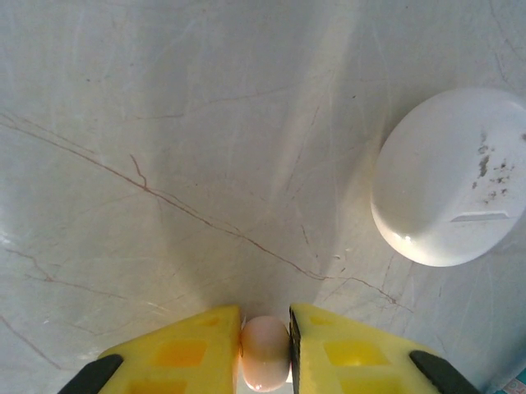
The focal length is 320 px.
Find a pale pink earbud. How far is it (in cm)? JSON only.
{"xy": [264, 355], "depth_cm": 8.6}
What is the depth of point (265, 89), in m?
0.072
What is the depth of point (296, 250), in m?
0.092
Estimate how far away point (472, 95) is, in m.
0.076
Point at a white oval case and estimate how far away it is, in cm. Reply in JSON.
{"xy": [452, 176], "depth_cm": 7.5}
